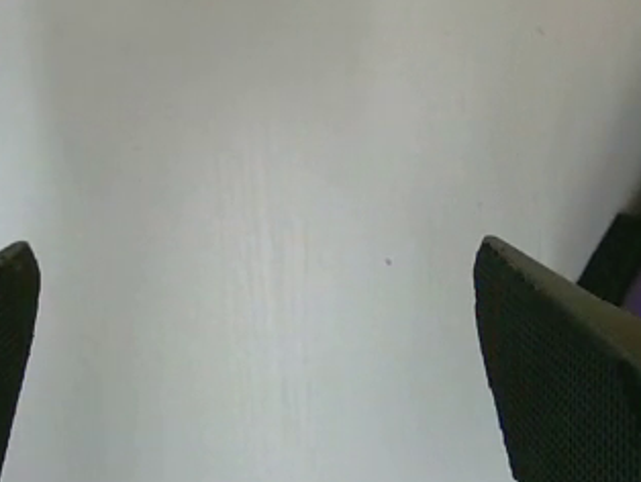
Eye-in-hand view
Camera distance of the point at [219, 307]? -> 0.386 m.
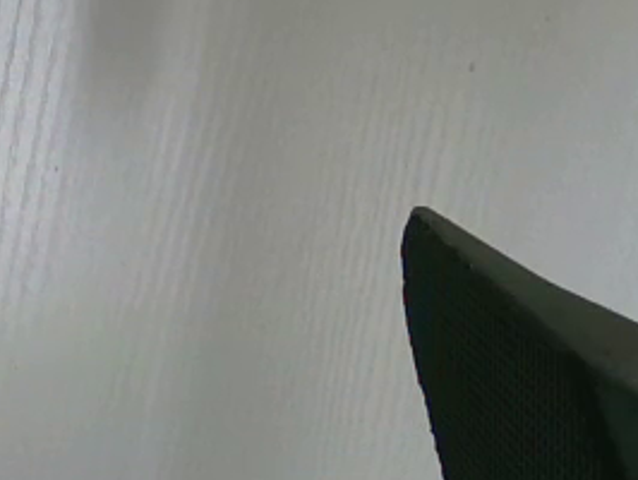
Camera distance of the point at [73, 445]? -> 0.312 m.
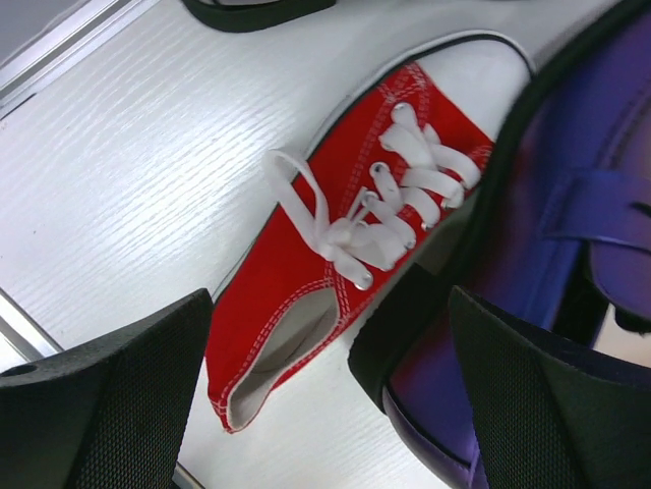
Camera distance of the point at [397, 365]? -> 0.213 m.
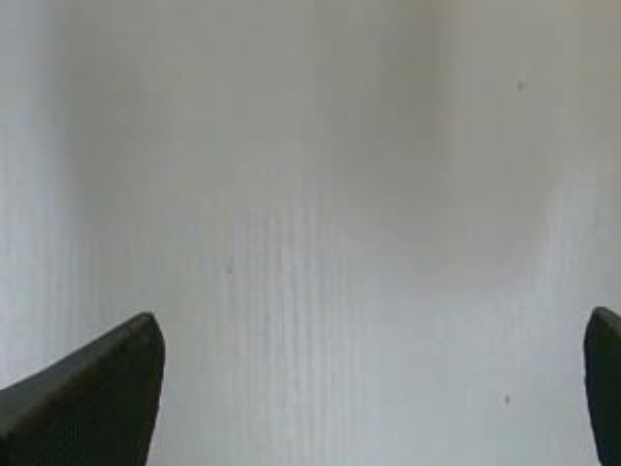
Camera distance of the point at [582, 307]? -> 0.361 m.
